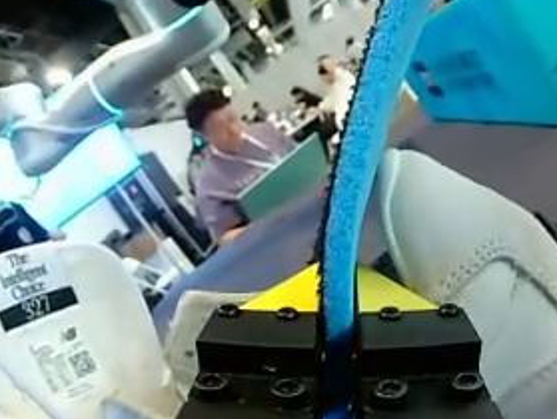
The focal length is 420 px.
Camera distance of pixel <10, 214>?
1.657 meters
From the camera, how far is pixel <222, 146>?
1.868 meters
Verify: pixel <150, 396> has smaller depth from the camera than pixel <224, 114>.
yep
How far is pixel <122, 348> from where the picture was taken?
0.162 meters
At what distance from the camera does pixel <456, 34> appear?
0.350 meters
